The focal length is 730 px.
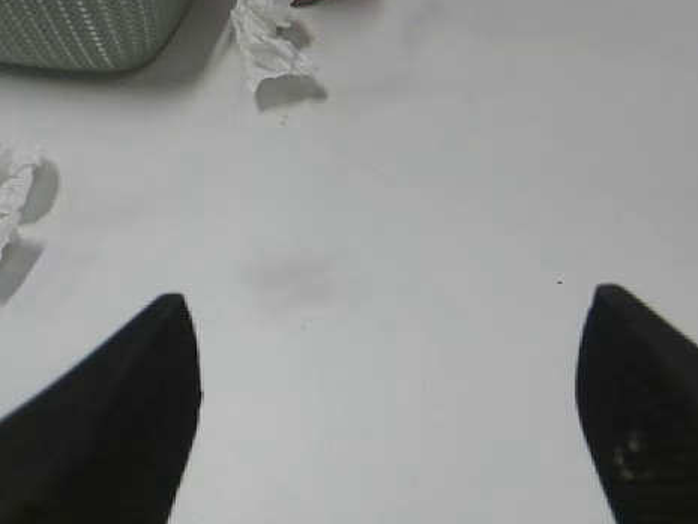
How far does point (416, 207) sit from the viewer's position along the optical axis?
424 millimetres

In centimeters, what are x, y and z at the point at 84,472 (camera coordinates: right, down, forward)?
(-2.7, 2.2, 8.2)

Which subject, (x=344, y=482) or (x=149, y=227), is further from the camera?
(x=149, y=227)

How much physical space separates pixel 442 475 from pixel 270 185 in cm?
19.3

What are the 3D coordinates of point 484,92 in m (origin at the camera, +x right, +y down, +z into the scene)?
(0.088, -0.110, 0.467)

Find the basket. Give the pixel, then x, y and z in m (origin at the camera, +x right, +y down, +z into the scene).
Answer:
[83, 6], at (-0.157, -0.152, 0.440)

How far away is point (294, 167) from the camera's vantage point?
0.446m

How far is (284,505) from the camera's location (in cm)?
34.5

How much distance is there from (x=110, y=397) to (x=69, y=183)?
39.3 centimetres

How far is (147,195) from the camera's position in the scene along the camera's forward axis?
0.443m

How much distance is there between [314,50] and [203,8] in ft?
0.312

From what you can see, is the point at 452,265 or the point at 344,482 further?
the point at 452,265

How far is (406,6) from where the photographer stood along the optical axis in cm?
51.6

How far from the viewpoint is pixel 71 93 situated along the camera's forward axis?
0.493 meters

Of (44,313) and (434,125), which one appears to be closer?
(44,313)

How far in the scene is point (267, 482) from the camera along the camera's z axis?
0.351m

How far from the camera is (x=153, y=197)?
44.2 cm

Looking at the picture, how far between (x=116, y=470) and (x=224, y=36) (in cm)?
46.3
